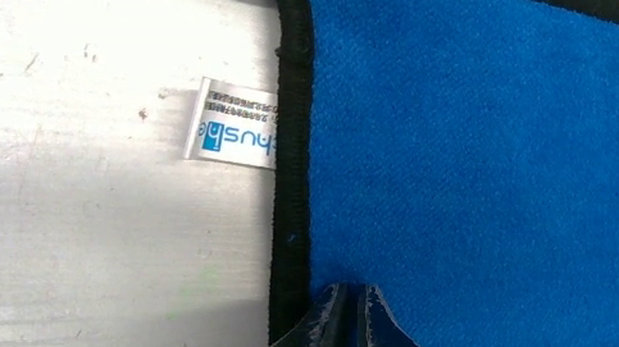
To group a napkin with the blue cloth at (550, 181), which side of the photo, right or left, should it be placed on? Right
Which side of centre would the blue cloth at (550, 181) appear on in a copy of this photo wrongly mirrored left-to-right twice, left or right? Right
